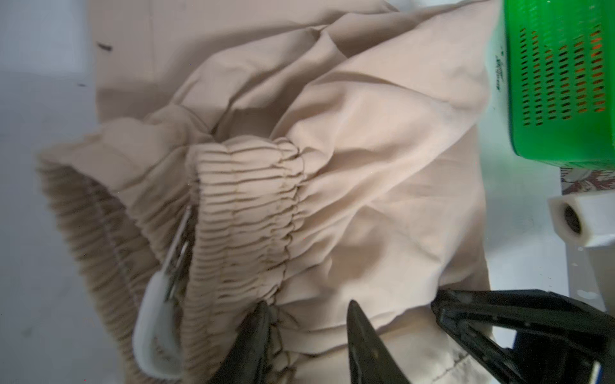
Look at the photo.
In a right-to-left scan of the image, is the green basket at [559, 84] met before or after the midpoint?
before

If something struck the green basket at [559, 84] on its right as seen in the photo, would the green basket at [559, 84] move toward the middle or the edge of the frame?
the middle

